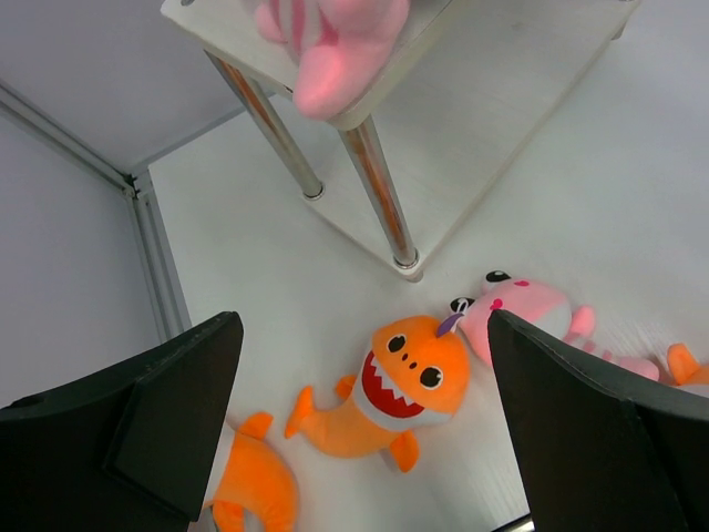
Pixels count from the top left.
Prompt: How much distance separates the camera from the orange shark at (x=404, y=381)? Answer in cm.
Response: 43.4 cm.

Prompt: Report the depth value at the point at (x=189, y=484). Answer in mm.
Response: 107 mm.

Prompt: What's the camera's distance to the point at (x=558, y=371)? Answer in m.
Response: 0.095 m.

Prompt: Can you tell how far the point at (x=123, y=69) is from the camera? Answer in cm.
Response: 62.5 cm.

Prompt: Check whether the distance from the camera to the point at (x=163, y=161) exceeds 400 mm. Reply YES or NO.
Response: YES.

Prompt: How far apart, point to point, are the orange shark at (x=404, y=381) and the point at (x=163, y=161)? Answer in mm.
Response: 577 mm.

